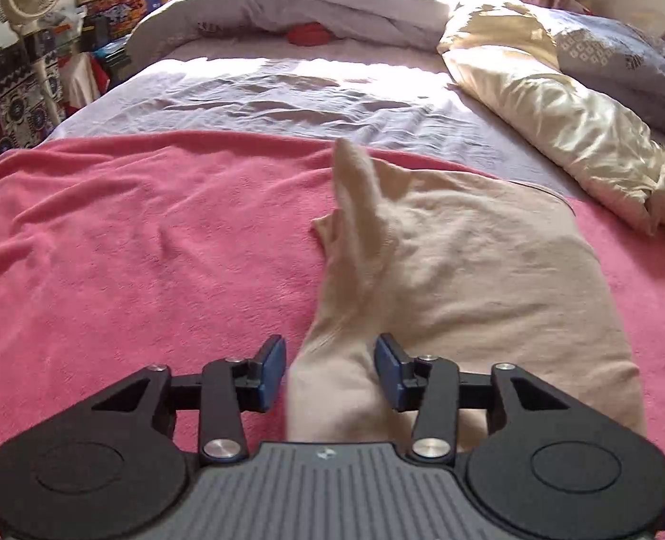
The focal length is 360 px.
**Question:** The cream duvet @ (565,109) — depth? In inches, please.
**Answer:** Close to 14 inches.

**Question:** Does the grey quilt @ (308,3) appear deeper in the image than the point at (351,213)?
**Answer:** yes

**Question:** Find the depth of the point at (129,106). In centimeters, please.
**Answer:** 41 centimeters, roughly.

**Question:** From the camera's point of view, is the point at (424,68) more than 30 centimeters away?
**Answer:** yes

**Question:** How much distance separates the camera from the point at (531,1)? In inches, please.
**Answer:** About 50 inches.

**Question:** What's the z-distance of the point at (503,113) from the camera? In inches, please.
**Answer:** Approximately 17 inches.

